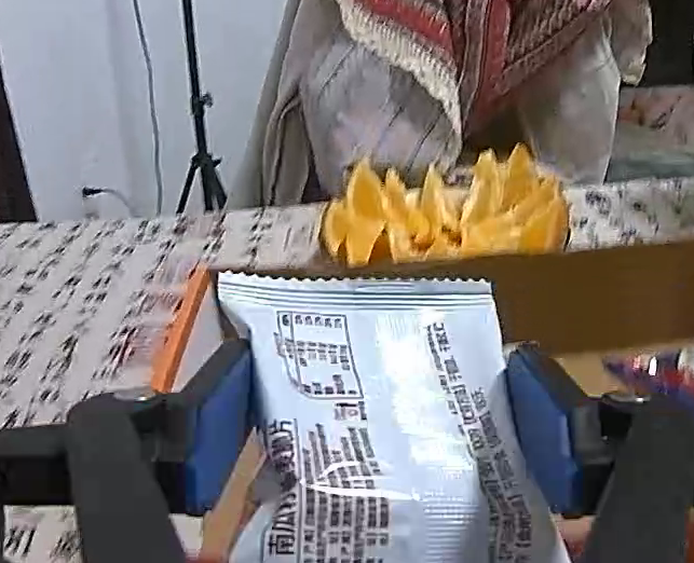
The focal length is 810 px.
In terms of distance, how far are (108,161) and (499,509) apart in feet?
5.821

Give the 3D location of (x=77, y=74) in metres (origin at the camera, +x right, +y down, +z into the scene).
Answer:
(-0.576, -0.422, 1.604)

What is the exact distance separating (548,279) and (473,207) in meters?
0.162

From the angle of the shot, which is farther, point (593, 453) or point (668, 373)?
point (668, 373)

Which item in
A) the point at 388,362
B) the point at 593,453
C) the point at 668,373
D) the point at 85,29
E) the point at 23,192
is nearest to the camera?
the point at 593,453

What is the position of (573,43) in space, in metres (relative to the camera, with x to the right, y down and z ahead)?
(0.344, -0.356, 1.153)

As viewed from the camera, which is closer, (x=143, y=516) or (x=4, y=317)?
(x=143, y=516)

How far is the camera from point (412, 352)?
151mm

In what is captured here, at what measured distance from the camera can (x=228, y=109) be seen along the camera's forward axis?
180.2 centimetres

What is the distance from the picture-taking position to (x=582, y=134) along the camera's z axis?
1.277 meters

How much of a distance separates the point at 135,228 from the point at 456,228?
11.34 inches

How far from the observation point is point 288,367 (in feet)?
0.486

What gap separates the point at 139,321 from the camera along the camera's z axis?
54.1cm

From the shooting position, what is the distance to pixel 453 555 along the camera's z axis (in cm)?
12.7

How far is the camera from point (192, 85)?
171.4 centimetres

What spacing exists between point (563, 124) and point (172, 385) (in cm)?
105.4

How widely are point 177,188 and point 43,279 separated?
1311 millimetres

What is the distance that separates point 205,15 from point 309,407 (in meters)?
1.700

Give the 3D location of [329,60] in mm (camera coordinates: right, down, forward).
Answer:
(-27, -325, 1165)

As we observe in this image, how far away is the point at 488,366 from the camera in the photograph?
0.149m

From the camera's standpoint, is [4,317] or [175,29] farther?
[175,29]

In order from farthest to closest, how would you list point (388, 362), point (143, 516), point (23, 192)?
point (23, 192) → point (388, 362) → point (143, 516)

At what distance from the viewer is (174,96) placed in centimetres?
177.6
